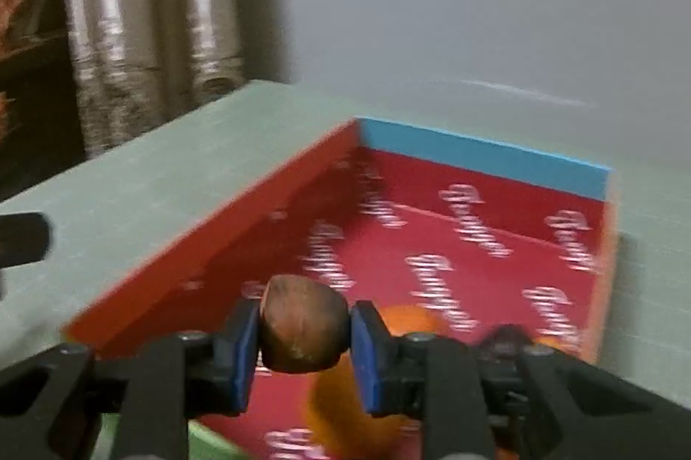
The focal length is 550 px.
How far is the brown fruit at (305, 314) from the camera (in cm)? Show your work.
True size ≈ 2.3 cm
Edge pixels: (302, 372), (307, 278)
Size in pixels = √((307 − 302)² + (372 − 278)²) = 94 px
Distance from the camera = focal length × true size ÷ size in pixels = 550 × 2.3 ÷ 94 = 13.5 cm
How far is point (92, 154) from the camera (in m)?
0.673
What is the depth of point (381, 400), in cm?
9.3
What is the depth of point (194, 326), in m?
0.243
